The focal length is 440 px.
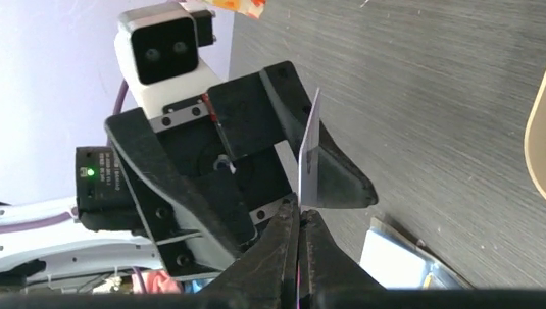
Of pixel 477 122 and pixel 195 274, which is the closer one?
pixel 195 274

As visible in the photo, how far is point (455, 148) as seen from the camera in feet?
1.09

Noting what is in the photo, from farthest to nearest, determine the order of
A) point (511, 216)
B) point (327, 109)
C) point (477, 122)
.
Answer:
point (327, 109) → point (477, 122) → point (511, 216)

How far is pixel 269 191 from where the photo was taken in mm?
302

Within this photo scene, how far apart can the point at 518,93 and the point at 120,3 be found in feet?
2.39

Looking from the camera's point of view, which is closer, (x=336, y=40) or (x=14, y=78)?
(x=336, y=40)

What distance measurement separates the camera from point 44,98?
84.1 cm

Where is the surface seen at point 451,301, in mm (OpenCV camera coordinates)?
(14, 11, 33)

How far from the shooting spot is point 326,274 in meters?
0.09

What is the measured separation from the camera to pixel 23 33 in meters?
0.79

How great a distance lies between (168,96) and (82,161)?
0.297 feet

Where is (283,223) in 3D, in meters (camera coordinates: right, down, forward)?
(0.003, 0.019, 0.122)

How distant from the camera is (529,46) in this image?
0.887 ft

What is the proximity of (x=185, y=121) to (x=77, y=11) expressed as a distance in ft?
2.07

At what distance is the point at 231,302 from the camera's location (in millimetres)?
38

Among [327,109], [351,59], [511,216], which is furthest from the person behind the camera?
[327,109]

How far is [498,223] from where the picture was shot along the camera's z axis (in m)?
0.29

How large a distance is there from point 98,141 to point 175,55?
68.3 centimetres

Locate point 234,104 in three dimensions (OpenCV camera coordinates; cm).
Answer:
(-2.4, -3.2, 28.6)

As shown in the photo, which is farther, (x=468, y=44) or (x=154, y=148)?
(x=468, y=44)

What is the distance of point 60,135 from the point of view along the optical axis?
879 millimetres

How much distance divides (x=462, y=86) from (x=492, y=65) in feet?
0.10

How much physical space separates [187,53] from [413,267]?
0.25 m
